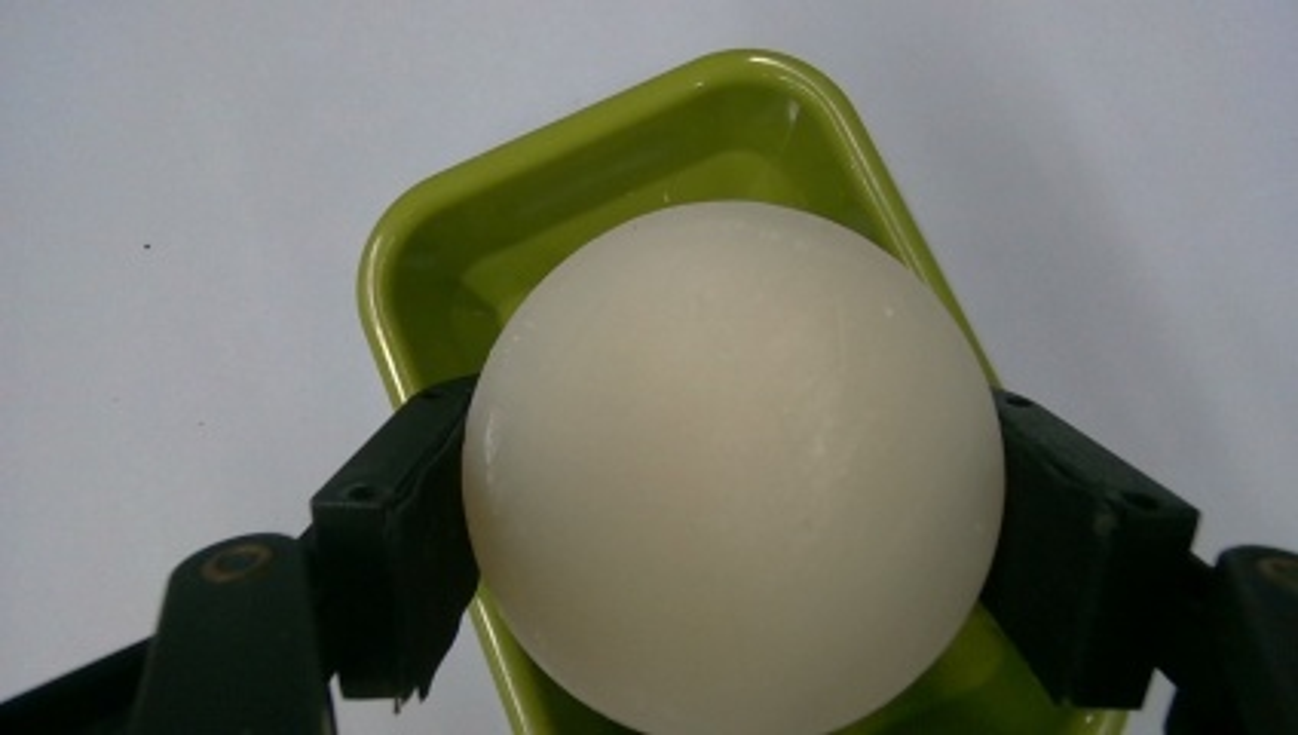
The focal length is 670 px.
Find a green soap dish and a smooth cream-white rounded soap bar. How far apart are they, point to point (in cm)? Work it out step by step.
Green soap dish: pixel (736, 130), depth ≈ 12.6 cm
Smooth cream-white rounded soap bar: pixel (736, 473), depth ≈ 6.8 cm
Offset across the image ≈ 5.6 cm
Depth offset = 12.6 − 6.8 = 5.8 cm
Straight-line distance = √(offset across the image² + depth offset²) = √(5.6² + 5.8²) = 8.1 cm
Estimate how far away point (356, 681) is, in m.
0.068
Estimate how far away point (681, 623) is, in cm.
6.9
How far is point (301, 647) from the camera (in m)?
0.053
